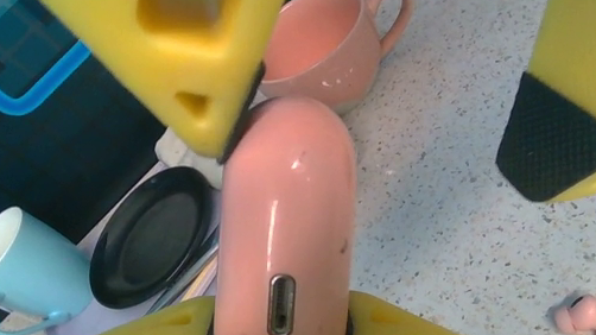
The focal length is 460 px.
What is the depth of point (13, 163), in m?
0.487
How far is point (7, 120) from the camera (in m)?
0.469
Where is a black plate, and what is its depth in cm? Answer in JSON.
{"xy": [147, 236], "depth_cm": 45.1}
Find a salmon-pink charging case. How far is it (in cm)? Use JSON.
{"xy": [280, 250], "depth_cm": 6.0}
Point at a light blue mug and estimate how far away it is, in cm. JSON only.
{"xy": [16, 266], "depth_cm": 39.6}
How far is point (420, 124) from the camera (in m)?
0.359
